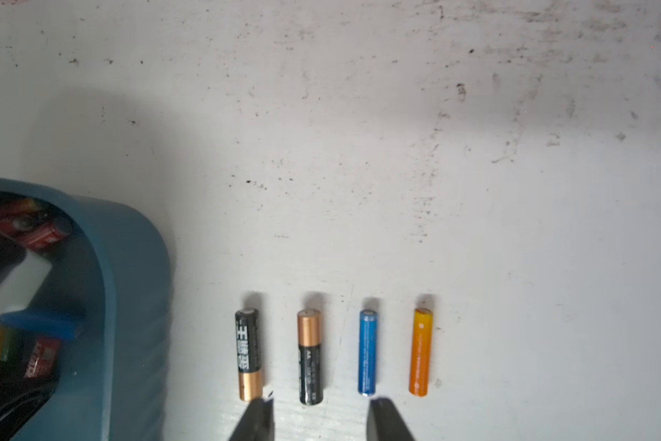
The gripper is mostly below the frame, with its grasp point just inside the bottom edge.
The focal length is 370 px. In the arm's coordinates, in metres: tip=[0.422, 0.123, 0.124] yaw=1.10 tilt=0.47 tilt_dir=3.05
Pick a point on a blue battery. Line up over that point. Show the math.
Blue battery: pixel (370, 319)
Going straight down, the gripper lands at: (351, 299)
Offset right in the image ~ 0.012 m
Offset up in the image ~ -0.008 m
Image right, in the arm's axes = (cos(yaw), sin(yaw)) = (cos(1.10), sin(1.10)) = (0.454, 0.891)
Image up, in the arm's axes = (-sin(yaw), cos(yaw)) = (-0.891, 0.454)
Move = offset right * image right + offset up * image up = 0.012 * (0.454, 0.891) + (-0.008) * (-0.891, 0.454) = (0.013, 0.007) m
New position = tip + move = (0.422, 0.123) + (0.013, 0.007) = (0.435, 0.130) m
Distance to move = sqrt(0.013**2 + 0.007**2) = 0.015 m
Lined up to begin with (within 0.02 m)? 0.015 < 0.02, so yes
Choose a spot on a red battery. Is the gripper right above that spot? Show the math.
Red battery: pixel (45, 351)
Going straight down, the gripper lands at: (351, 299)
Offset right in the image ~ -0.201 m
Offset up in the image ~ -0.040 m
Image right, in the arm's axes = (cos(yaw), sin(yaw)) = (cos(1.10), sin(1.10)) = (0.454, 0.891)
Image up, in the arm's axes = (-sin(yaw), cos(yaw)) = (-0.891, 0.454)
Move = offset right * image right + offset up * image up = -0.201 * (0.454, 0.891) + (-0.040) * (-0.891, 0.454) = (-0.056, -0.197) m
New position = tip + move = (0.422, 0.123) + (-0.056, -0.197) = (0.366, -0.074) m
Distance to move = sqrt((-0.056)**2 + (-0.197)**2) = 0.205 m
Lined up (within 0.02 m)? 0.205 >= 0.02, so no
